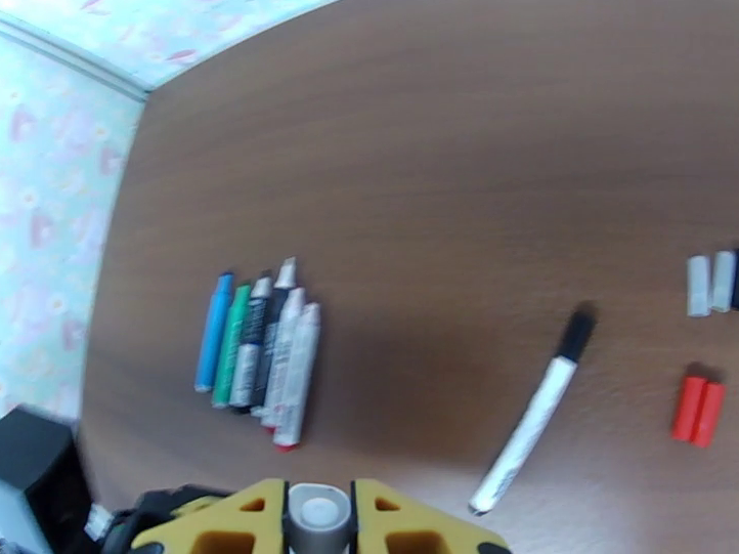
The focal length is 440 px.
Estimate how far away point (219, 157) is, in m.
0.493
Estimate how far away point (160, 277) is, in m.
0.513
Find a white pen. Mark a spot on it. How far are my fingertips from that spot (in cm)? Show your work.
Where the fingertips would meet: at (339, 490), depth ~ 9.0 cm
White pen: at (305, 341), depth ~ 34.5 cm
Ahead = object depth - fingertip depth = 34.5 - 9.0 = 25.5 cm
Right of the fingertips ~ -2.2 cm
Down from the fingertips ~ 0.4 cm
Straight-line distance = sqrt(ahead**2 + right**2 + down**2) = sqrt(25.5**2 + (-2.2)**2 + 0.4**2) = 25.6 cm
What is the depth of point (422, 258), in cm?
31.6
